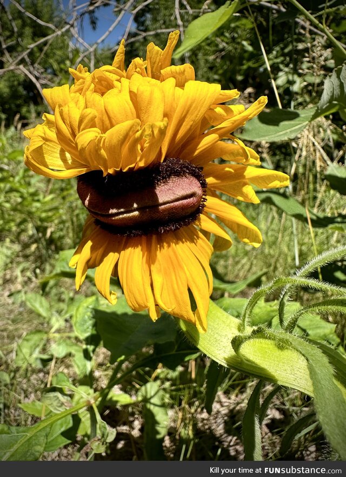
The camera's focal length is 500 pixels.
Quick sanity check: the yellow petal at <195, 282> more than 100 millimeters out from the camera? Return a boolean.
true
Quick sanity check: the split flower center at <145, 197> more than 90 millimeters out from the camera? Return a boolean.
true
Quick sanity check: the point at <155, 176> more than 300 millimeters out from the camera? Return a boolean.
false
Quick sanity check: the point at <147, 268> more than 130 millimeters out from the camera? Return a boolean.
true
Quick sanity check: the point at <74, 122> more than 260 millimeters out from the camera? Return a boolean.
false
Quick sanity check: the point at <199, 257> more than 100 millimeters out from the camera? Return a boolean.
true
